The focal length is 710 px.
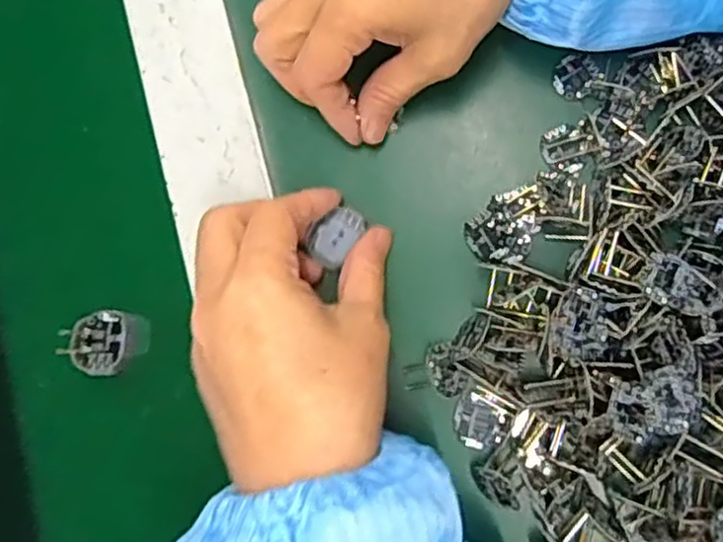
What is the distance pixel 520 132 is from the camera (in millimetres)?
343

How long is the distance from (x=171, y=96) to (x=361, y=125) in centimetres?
10.1

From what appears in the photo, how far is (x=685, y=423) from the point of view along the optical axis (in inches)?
11.51

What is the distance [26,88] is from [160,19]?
0.083 m

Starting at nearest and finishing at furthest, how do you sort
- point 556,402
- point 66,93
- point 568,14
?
point 568,14 → point 556,402 → point 66,93

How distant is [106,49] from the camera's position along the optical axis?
408mm

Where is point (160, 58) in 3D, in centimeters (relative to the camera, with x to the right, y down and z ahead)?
(-10.0, -10.9, 37.1)

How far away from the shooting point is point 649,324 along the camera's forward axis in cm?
30.8

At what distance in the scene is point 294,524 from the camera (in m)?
0.254

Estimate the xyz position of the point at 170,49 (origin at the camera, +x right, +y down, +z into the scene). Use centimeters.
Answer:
(-9.5, -11.4, 37.1)

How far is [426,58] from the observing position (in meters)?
0.304

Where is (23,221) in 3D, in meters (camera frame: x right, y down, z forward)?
(-0.168, -0.029, 0.400)

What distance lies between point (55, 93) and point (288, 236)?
184 mm

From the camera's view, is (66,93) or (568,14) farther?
(66,93)

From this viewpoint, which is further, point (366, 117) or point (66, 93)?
point (66, 93)

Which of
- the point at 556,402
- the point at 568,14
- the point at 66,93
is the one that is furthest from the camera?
the point at 66,93

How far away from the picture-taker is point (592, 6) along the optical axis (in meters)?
0.272

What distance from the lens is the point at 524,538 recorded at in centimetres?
33.9

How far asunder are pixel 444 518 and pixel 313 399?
0.201 feet

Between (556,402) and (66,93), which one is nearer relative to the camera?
(556,402)

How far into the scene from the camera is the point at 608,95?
0.330m

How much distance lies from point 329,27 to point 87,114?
171 mm

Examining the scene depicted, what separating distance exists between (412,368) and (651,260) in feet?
0.398
